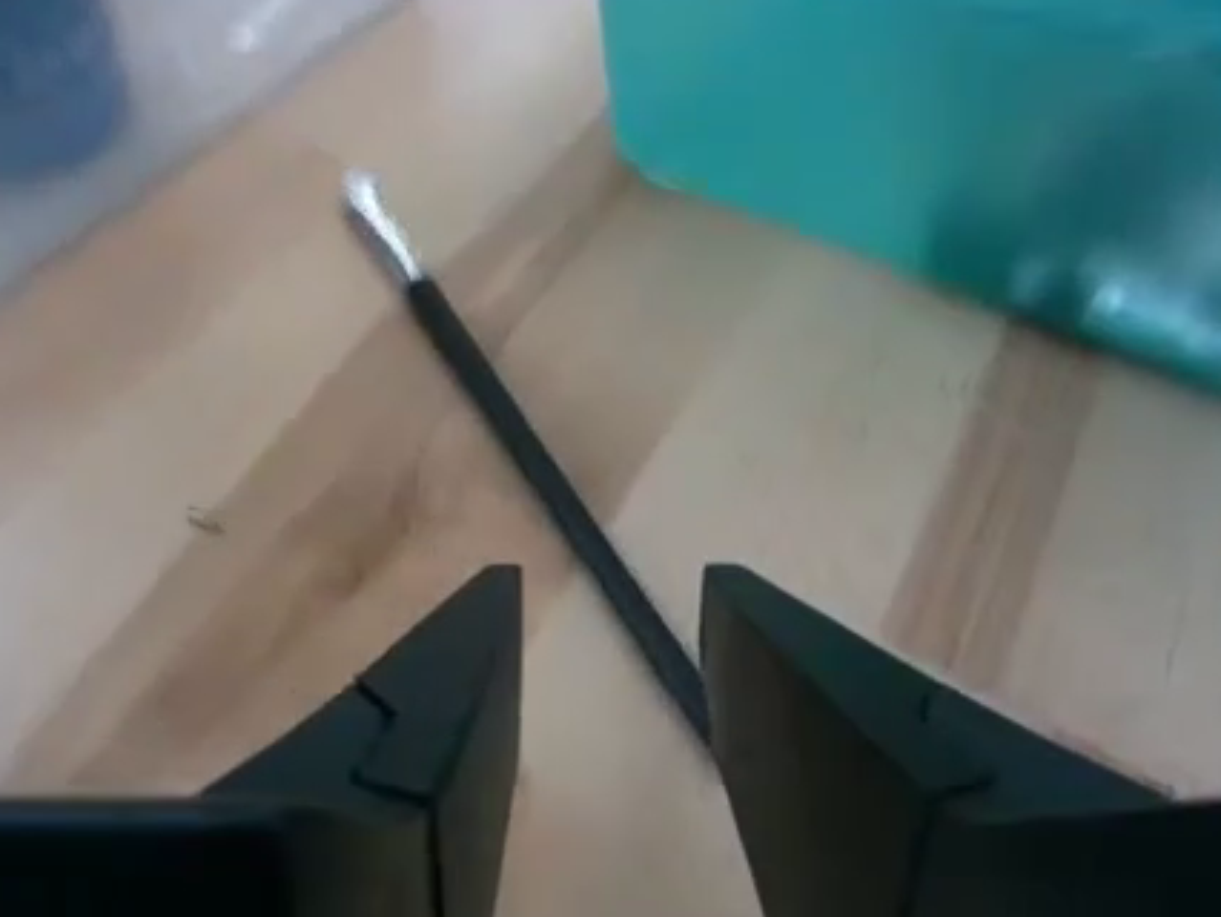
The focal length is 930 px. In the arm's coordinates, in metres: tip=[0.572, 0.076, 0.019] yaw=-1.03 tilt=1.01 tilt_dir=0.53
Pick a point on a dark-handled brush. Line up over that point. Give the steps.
Dark-handled brush: at (660, 649)
Spot straight below the gripper: (601, 700)
Gap right in the picture ≈ 0.009 m
Gap up in the picture ≈ 0.007 m
Picture right, in the arm's axes = (cos(yaw), sin(yaw)) = (cos(-1.03), sin(-1.03)) = (0.515, -0.857)
Picture up, in the arm's axes = (-sin(yaw), cos(yaw)) = (0.857, 0.515)
Move = gap right × picture right + gap up × picture up = 0.009 × (0.515, -0.857) + 0.007 × (0.857, 0.515) = (0.011, -0.004) m
New position = tip + move = (0.572, 0.076) + (0.011, -0.004) = (0.583, 0.072) m
Distance to move = √(0.011² + (-0.004)²) = 0.012 m
Lined up already (within 0.02 m)? 0.012 < 0.02, so yes
